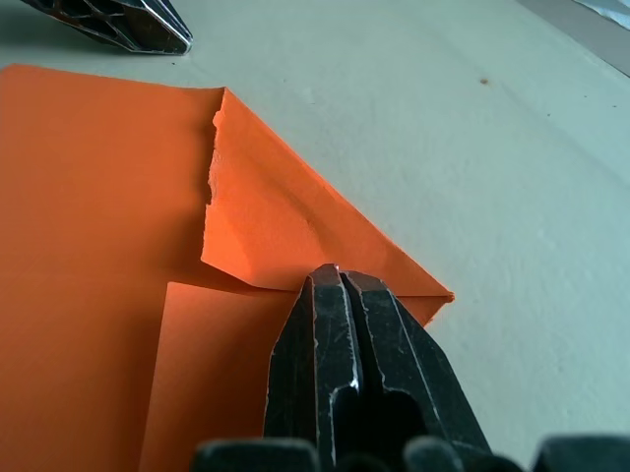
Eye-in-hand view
Input: Which one is more in the foreground, the spot at x=330, y=160 or the spot at x=438, y=356?
Output: spot at x=438, y=356
Input: Which one is more in the foreground, the spot at x=547, y=149 or the spot at x=123, y=450?
Output: spot at x=123, y=450
Input: Which one is more in the foreground, the spot at x=360, y=42 or the spot at x=76, y=311?
Output: spot at x=76, y=311
Input: Distance from the spot at x=409, y=245 to the spot at x=123, y=450, in cm? Digits only.
Output: 9.0
Input: What's the as-the-crow-flies distance from the spot at x=76, y=311 to the spot at x=360, y=42, in cm? Digits only.
Output: 14.5
